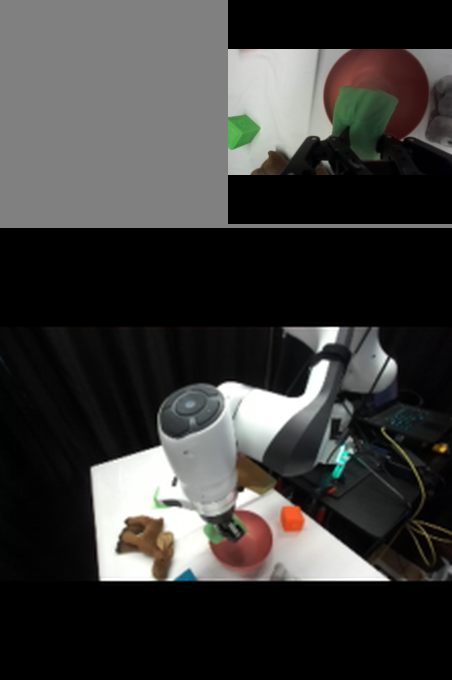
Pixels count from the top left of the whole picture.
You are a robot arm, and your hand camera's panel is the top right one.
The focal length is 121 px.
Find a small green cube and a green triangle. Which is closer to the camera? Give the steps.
Small green cube: at (241, 131), depth: about 27.2 cm
Green triangle: at (364, 117), depth: about 13.1 cm
Depths: 13.1 < 27.2
Closer to the camera: green triangle
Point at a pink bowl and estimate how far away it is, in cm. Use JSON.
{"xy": [403, 85], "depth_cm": 22.9}
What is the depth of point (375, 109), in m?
0.129
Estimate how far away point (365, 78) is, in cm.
25.5
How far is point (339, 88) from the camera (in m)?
0.249
